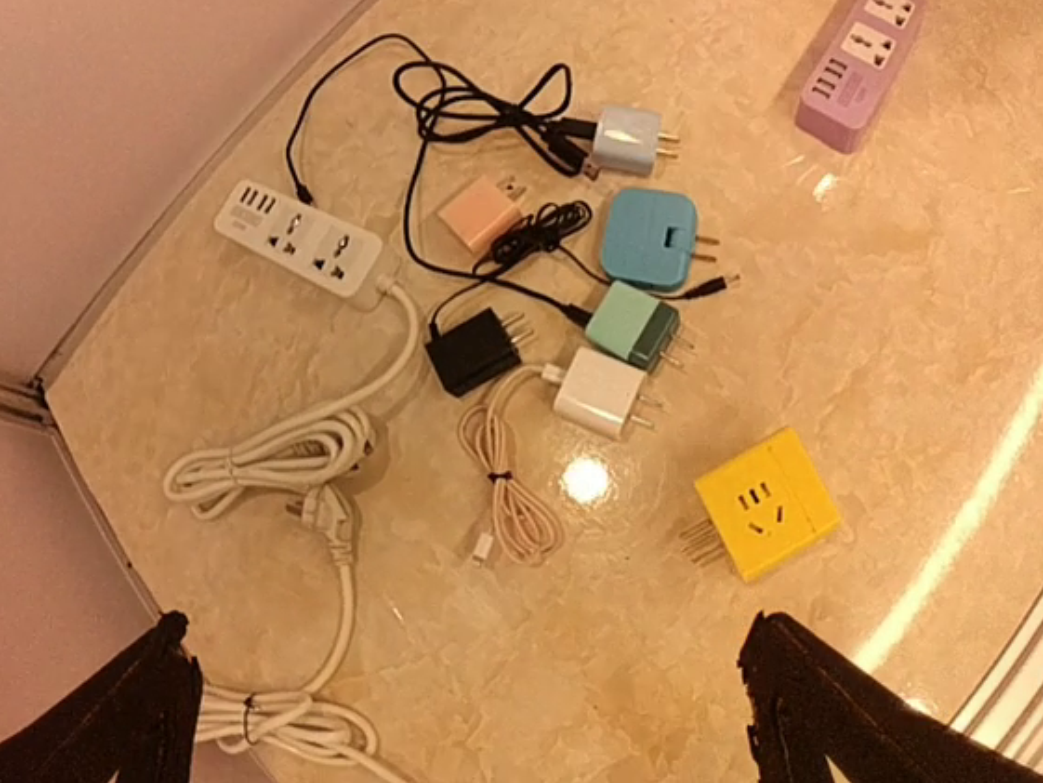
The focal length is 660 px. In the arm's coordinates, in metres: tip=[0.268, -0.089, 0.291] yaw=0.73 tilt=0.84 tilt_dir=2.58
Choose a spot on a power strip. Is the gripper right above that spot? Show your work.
Power strip: pixel (331, 253)
Spot straight below the gripper: (614, 585)
Error right in the image ≈ -0.173 m
Error up in the image ≈ 0.227 m
Image right, in the arm's axes = (cos(yaw), sin(yaw)) = (cos(0.73), sin(0.73)) = (0.745, 0.667)
Image up, in the arm's axes = (-sin(yaw), cos(yaw)) = (-0.667, 0.745)
Move = error right * image right + error up * image up = -0.173 * (0.745, 0.667) + 0.227 * (-0.667, 0.745) = (-0.280, 0.054) m
Target = tip + move = (0.268, -0.089) + (-0.280, 0.054) = (-0.012, -0.035) m
Distance to move = sqrt((-0.280)^2 + 0.054^2) = 0.285 m
Lined up (within 0.02 m)? 0.285 >= 0.02, so no
